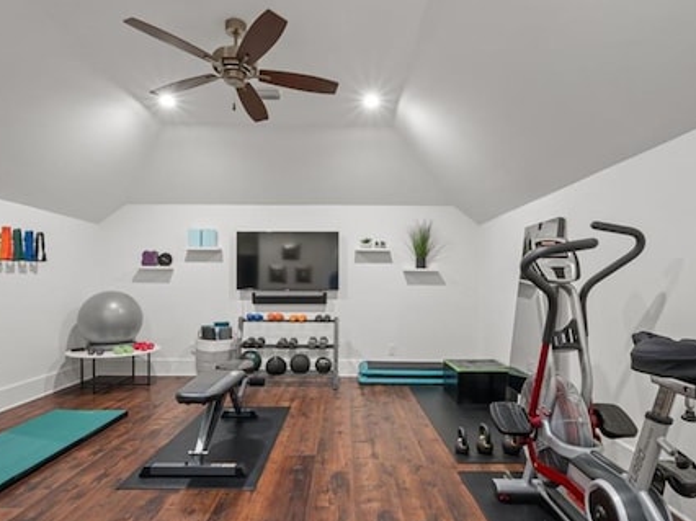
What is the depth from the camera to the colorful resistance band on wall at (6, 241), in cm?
382.0
